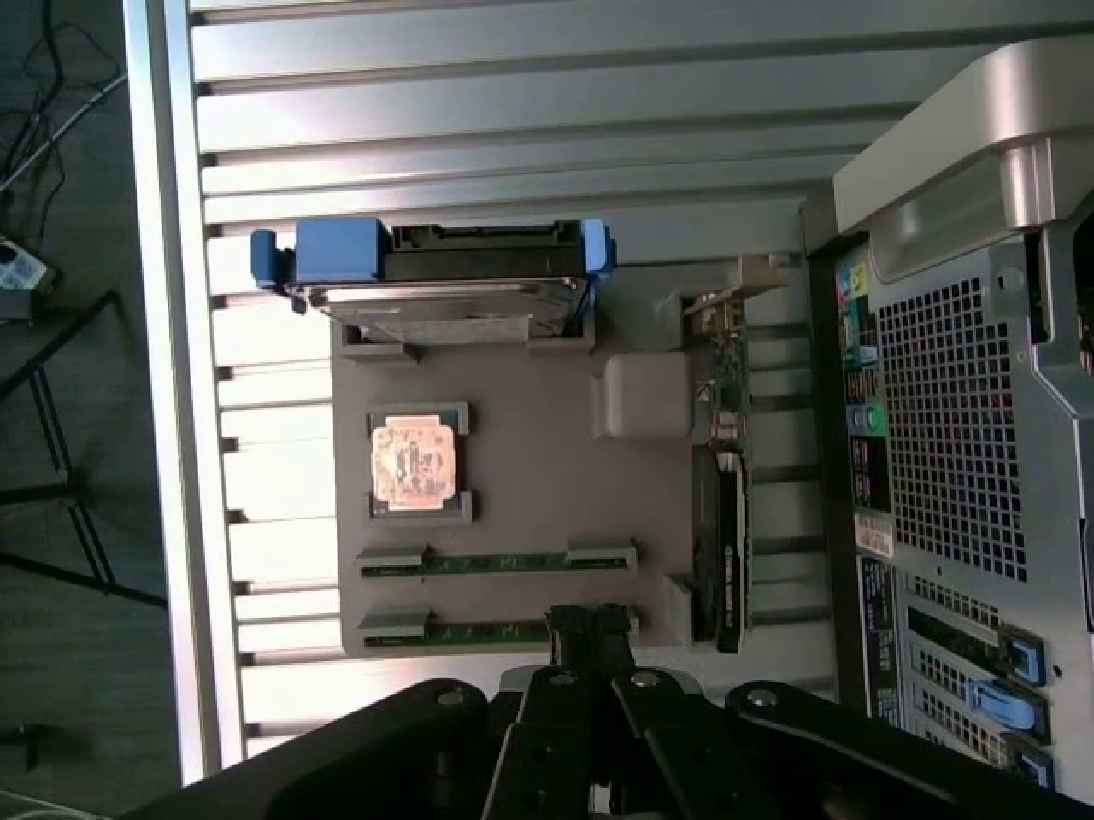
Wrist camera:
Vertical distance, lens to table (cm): 37
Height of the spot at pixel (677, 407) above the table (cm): 14
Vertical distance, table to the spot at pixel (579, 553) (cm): 3
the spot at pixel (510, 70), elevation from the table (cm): 0
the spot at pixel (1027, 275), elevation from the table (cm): 15
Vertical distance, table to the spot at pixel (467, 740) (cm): 27
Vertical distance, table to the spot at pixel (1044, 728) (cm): 15
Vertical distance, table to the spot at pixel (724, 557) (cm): 8
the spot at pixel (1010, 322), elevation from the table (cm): 14
